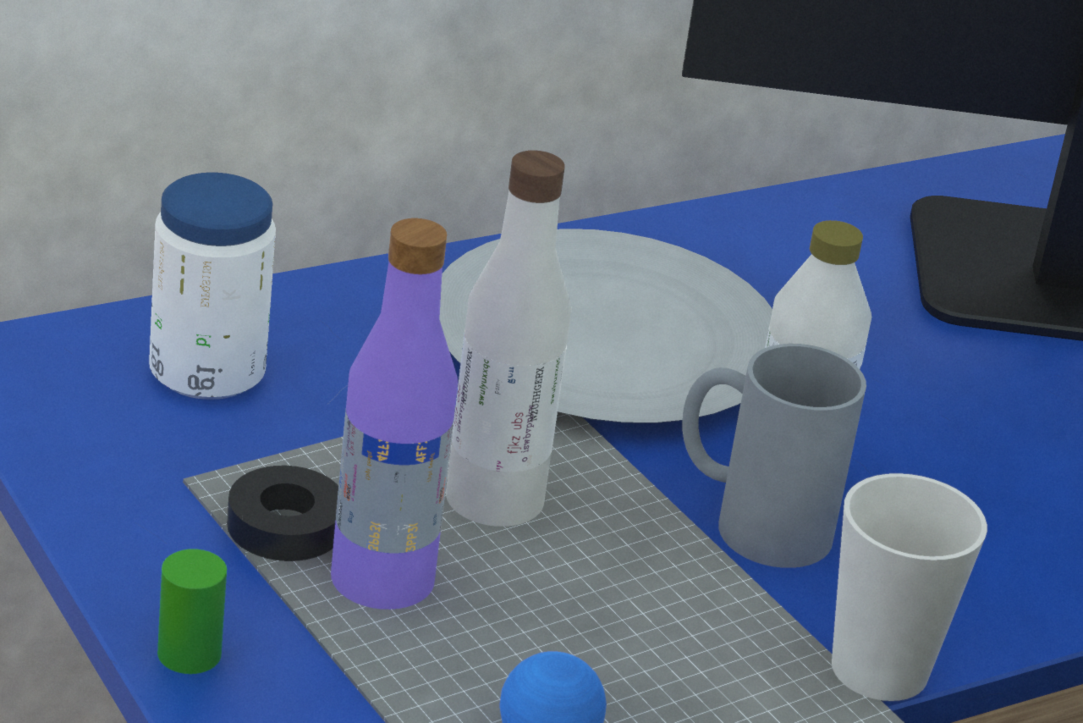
From where the camera stands, is pixel (279, 264) or the bottle @ (398, 433) closer? Answer in a sentence. Answer: I'd say the bottle @ (398, 433).
3.5 metres — is the mug @ (783, 451) closer than that to the camera? Write 1 for yes and 0 for no. Answer: 1
What depth would a depth sensor at the camera report for the cup @ (898, 587)? Report lengths in m. Tell me briefly. Answer: Maybe 1.49 metres.
camera to pixel (274, 230) distance pls
Report lengths in m. Answer in a sentence. Answer: I'd say 1.69 metres.
Which of pixel (967, 639) and pixel (140, 178) is at the greater distance from the camera? Answer in a sentence. Answer: The more distant is pixel (140, 178).
Measure the cup @ (898, 587) to the bottle @ (398, 433), straight line. Report lengths in m. Answer in a sentence. Answer: It's about 0.28 metres.
Guess how far pixel (891, 276) is from the lens. Report lengths in m. Tell me briefly. Answer: Around 1.95 metres.
If I'm looking through this camera, how far away is pixel (868, 683)? Report lengths in m. Answer in a sentence. Answer: It's roughly 1.54 metres from the lens.
